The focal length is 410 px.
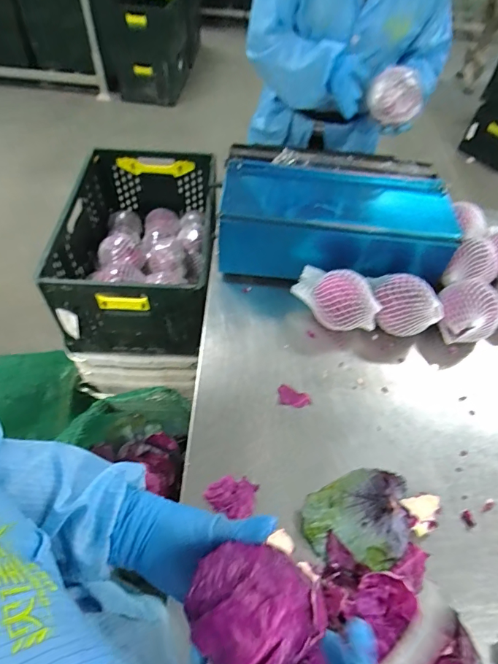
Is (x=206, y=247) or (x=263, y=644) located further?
(x=206, y=247)

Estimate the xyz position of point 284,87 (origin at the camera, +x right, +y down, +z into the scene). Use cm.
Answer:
(9.6, -65.9, 110.0)

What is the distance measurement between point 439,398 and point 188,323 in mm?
592

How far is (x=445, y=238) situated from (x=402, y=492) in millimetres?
507

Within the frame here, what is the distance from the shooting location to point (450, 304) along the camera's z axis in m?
0.821

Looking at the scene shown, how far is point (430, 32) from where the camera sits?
1095 millimetres

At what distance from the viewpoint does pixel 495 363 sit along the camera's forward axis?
870 millimetres

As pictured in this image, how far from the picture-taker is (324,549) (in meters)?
0.609

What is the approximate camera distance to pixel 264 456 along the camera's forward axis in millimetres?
691

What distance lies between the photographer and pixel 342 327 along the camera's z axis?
0.833 meters

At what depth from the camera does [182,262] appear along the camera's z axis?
3.849 ft

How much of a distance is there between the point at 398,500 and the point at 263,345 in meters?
0.369

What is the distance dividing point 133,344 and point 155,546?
0.835 metres

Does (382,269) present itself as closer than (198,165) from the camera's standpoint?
Yes

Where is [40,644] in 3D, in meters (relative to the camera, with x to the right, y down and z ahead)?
(-0.105, 0.158, 0.205)

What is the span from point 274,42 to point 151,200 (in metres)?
0.632

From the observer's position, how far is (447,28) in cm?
109.5

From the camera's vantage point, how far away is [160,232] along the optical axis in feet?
4.479

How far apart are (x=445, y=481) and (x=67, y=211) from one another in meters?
1.084

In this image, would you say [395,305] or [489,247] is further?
[489,247]

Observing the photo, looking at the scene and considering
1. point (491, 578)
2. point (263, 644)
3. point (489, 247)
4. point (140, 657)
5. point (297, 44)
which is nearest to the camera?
point (263, 644)

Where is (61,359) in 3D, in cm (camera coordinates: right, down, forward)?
(-65.3, 9.5, 142.0)

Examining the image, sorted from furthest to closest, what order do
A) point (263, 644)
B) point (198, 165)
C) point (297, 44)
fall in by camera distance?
point (198, 165) > point (297, 44) > point (263, 644)
